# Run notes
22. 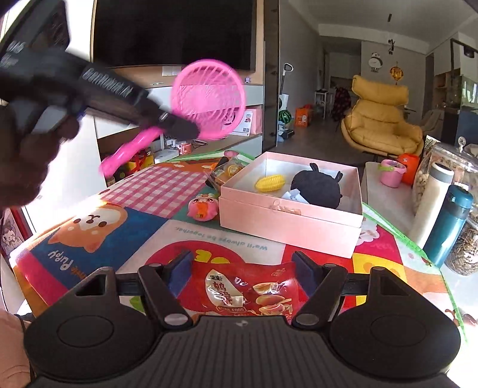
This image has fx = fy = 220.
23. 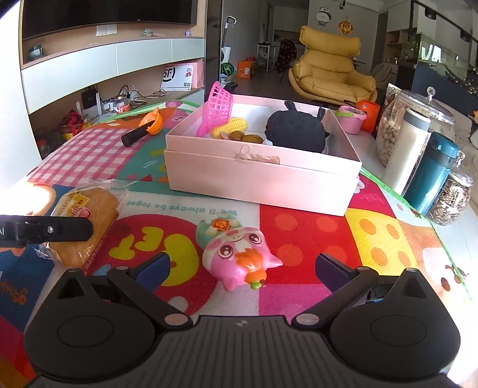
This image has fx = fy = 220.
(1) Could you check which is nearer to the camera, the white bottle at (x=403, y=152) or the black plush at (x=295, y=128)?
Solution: The black plush.
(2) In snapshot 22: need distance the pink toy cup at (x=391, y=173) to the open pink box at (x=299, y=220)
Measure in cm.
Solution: 71.3 centimeters.
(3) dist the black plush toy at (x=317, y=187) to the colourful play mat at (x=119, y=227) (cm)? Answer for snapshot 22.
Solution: 33.6 centimeters.
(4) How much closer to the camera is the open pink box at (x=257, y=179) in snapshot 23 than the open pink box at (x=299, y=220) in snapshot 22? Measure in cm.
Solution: 6.2 centimeters.
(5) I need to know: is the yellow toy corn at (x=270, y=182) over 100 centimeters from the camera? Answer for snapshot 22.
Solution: No.
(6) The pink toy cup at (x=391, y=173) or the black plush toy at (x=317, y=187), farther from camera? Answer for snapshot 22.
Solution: The pink toy cup.
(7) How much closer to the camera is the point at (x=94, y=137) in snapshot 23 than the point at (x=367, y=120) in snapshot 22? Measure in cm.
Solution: 141.0 centimeters.
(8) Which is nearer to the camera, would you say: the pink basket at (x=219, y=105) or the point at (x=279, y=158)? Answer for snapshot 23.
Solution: The point at (x=279, y=158).
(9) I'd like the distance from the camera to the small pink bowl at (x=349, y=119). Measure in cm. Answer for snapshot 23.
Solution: 74.2 centimeters.
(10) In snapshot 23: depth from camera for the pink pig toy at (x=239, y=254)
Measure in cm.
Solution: 13.0 centimeters.
